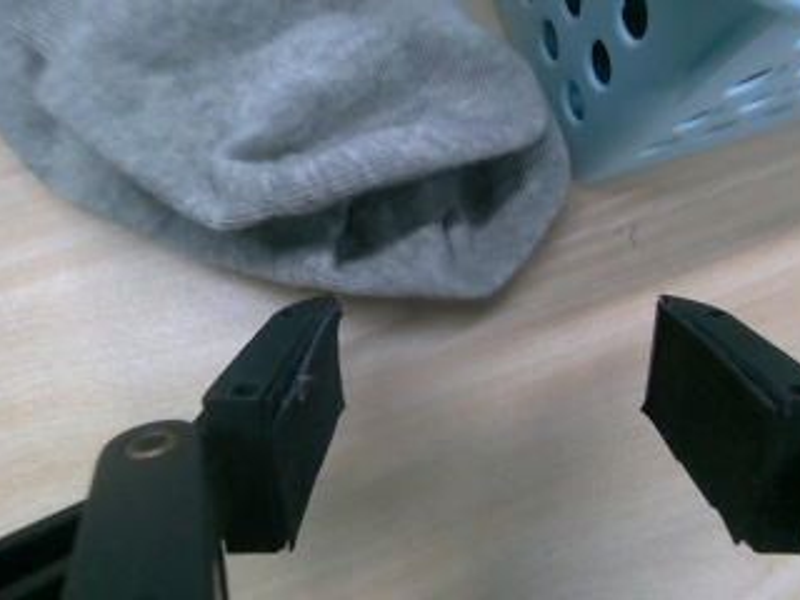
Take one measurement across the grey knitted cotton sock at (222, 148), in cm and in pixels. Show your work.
Actual size: about 12.3 cm
Endpoints: (16, 148), (563, 148)
Size in pixels = 563 - 16 = 547 px
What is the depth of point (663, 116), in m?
0.096
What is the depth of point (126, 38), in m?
0.104
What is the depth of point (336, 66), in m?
0.103
